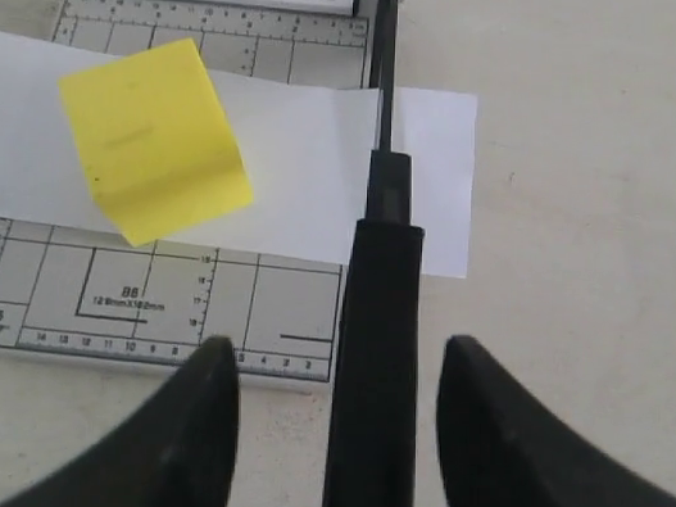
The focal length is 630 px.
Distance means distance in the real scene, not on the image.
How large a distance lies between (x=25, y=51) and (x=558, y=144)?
30.1 centimetres

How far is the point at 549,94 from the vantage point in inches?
14.71

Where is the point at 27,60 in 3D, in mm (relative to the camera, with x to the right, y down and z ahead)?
(-166, -103, 337)

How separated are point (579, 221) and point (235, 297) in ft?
0.629

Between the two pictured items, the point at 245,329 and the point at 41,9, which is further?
the point at 41,9

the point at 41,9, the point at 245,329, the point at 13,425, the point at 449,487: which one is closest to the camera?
the point at 449,487

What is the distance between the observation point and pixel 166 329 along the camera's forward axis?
0.292 m

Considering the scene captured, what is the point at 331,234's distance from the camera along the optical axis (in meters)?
0.307

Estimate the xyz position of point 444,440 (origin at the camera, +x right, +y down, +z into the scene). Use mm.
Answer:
(19, 33, 115)

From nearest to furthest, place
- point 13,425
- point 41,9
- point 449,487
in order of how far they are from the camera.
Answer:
point 449,487, point 13,425, point 41,9

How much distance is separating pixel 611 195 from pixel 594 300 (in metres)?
0.063

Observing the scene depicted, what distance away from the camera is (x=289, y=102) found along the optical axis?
33.0cm

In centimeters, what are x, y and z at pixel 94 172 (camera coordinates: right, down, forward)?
(-9.7, -3.2, 25.2)

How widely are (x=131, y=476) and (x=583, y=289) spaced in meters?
0.303

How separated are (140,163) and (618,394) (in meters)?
0.251

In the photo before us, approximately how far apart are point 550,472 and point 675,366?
289 millimetres

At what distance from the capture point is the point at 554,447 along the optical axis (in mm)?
82

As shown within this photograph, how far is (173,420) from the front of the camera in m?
0.087

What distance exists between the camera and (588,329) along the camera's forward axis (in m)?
0.329

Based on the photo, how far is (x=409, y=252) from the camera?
0.165m

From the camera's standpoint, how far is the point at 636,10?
0.392 m

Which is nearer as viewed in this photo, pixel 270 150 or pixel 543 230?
pixel 270 150
